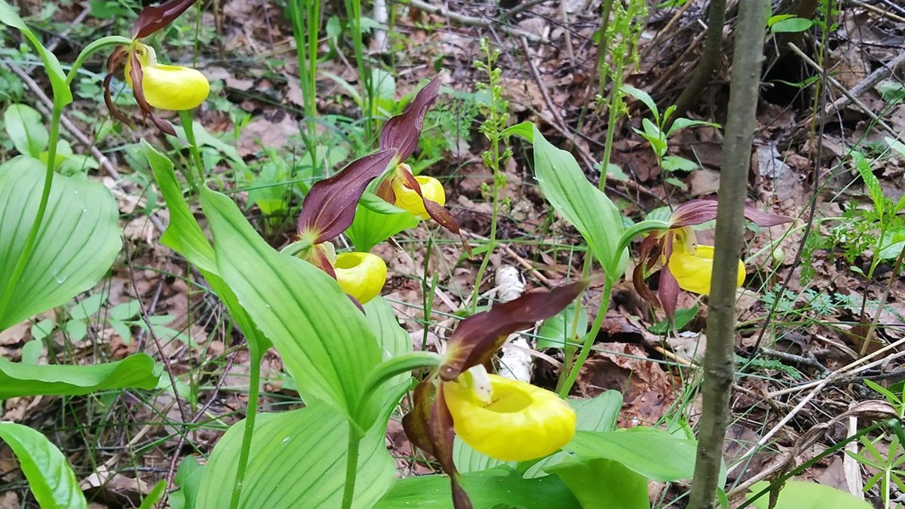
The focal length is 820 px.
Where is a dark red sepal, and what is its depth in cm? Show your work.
Location: (499, 326)
Edges: (440, 366), (584, 280)
Span in the image = sqrt((584 - 440)**2 + (366 - 280)**2) = 168 px
True span ~ 5.9 cm
Depth = focal length * true span / span in the image = 820 * 5.9 / 168 = 28.8 cm
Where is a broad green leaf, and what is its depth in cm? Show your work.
Location: (295, 309)
Edges: (200, 189), (367, 427)
Span in the image = sqrt((367 - 200)**2 + (427 - 189)**2) = 291 px
True span ~ 10.6 cm
Depth = focal length * true span / span in the image = 820 * 10.6 / 291 = 29.9 cm
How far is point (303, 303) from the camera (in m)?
0.303
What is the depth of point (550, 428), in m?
0.293
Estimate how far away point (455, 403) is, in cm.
30.9
